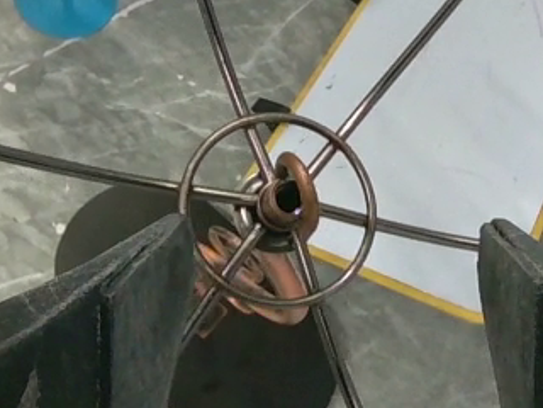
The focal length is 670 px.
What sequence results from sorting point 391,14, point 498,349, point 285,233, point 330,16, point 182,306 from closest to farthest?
point 498,349, point 182,306, point 285,233, point 391,14, point 330,16

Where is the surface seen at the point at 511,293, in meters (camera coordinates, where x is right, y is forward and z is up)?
(0.040, 0.108, -0.015)

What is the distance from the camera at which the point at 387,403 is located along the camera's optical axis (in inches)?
19.90

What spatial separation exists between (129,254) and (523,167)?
1.196 feet

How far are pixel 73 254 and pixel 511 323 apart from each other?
16.10 inches

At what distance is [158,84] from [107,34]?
0.06 metres

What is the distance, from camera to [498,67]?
1.576 ft

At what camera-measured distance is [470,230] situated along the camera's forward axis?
42.5cm

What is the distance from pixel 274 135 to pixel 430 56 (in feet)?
0.45

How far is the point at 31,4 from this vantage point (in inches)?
20.56

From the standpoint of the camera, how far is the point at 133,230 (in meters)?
0.49

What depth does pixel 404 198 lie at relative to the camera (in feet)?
1.49

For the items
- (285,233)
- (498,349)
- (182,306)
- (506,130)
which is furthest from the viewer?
(506,130)

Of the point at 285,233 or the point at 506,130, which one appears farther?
the point at 506,130

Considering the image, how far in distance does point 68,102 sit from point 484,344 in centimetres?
37.3

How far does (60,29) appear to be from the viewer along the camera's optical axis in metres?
0.52

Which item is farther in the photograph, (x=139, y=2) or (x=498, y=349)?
(x=139, y=2)

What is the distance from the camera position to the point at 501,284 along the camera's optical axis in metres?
0.12

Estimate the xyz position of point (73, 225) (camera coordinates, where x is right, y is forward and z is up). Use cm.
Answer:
(-13.5, 48.5, -1.4)

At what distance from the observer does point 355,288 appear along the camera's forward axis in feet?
1.71

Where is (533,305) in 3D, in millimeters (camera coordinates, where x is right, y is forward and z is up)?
(38, 94, -15)

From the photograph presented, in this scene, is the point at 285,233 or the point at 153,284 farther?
the point at 285,233

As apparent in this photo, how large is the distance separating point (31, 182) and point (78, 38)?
11.8 centimetres
